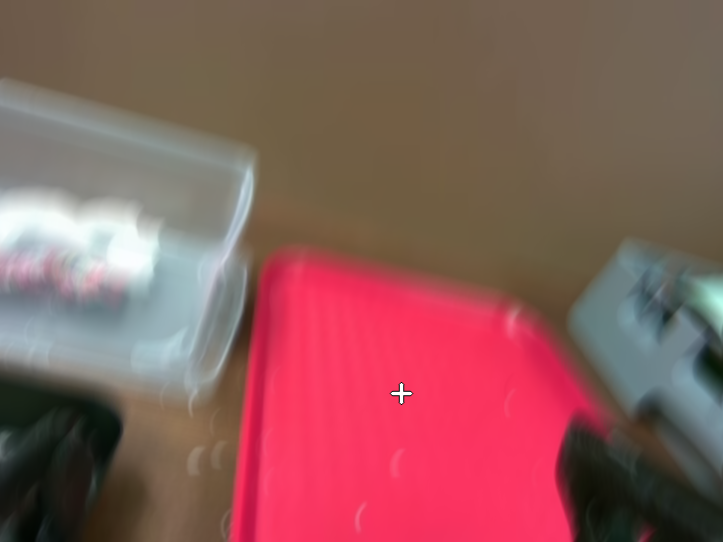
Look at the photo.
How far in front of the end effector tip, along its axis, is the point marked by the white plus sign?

22.6 centimeters.

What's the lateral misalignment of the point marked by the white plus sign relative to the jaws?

Right 5.8 centimeters.

